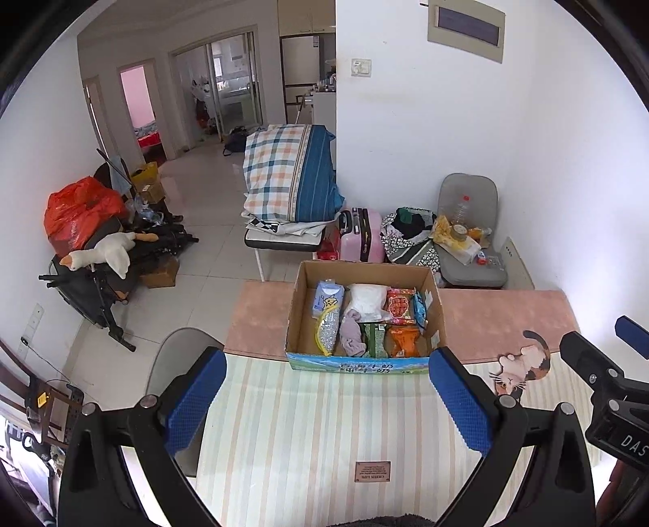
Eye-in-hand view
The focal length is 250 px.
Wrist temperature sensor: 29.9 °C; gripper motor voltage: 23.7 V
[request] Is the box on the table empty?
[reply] No, it is not.
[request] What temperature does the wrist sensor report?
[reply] 29.9 °C
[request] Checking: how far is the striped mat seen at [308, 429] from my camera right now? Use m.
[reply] Roughly 0.5 m from the viewpoint.
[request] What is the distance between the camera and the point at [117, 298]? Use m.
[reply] 1.4 m or so.
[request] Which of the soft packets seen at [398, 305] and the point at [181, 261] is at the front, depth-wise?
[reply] Closer: the soft packets seen at [398, 305]
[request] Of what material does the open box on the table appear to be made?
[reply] Cardboard.
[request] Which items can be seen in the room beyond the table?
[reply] A white plush bird, a red plastic bag, a folded blanket, a pink suitcase and a grey chair are visible.
